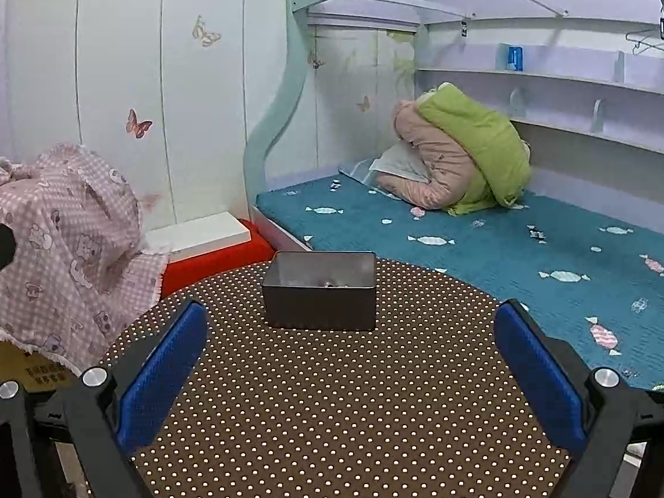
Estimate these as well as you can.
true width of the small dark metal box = 141 mm
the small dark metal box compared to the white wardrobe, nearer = The small dark metal box
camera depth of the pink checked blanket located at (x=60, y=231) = 713 mm
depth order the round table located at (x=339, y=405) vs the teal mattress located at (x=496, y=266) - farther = The teal mattress
